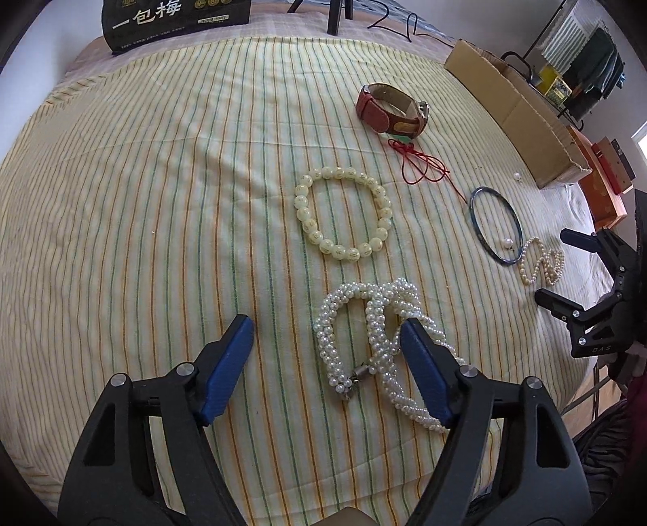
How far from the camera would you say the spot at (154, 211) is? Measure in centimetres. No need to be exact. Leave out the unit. 12
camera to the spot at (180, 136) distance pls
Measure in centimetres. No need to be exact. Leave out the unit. 14
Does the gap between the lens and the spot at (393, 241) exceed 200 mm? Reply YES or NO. NO
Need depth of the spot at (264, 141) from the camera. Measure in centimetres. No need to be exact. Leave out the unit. 15
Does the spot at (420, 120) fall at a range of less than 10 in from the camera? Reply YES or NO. YES
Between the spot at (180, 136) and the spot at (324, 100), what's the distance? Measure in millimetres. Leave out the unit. 116
